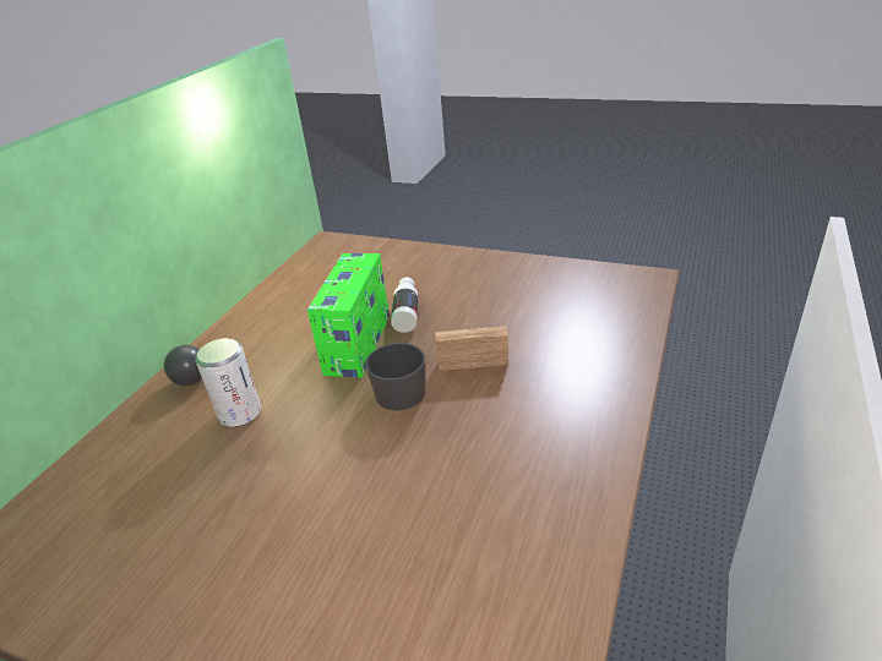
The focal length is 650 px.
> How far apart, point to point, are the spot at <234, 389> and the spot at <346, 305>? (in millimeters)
~203 mm
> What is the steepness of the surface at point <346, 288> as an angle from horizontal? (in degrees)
~0°
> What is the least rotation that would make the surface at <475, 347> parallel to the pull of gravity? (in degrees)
~0°
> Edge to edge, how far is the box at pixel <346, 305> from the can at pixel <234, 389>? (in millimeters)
~109 mm
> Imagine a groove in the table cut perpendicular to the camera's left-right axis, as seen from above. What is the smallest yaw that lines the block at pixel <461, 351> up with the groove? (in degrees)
~89°
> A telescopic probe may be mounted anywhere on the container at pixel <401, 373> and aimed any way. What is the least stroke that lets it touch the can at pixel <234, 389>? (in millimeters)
~170 mm
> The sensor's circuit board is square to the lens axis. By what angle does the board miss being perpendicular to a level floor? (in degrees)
~35°
